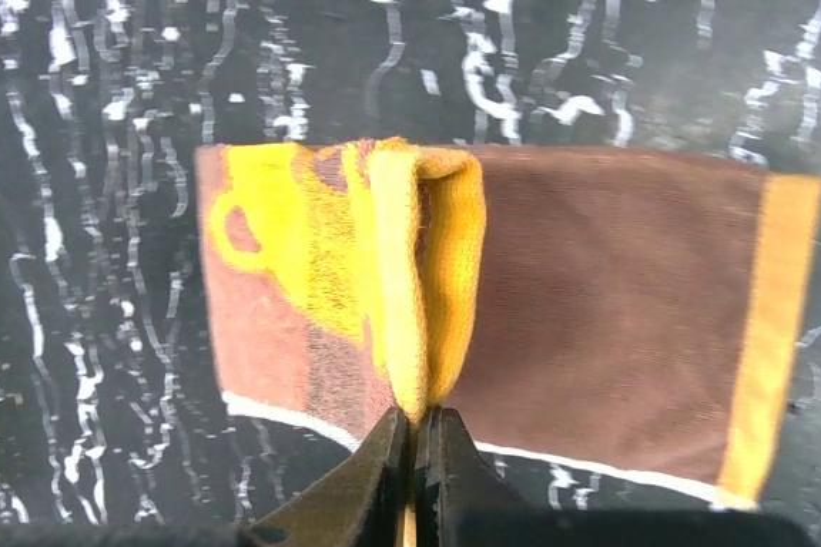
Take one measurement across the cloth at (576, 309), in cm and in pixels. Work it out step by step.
Actual size: about 27.0 cm
Endpoints: (204, 251), (793, 344)
Size in the image = sqrt((793 - 204)^2 + (344 - 251)^2) = 596 px
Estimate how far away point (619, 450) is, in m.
0.256
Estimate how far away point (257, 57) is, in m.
0.281
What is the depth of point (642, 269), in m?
0.232
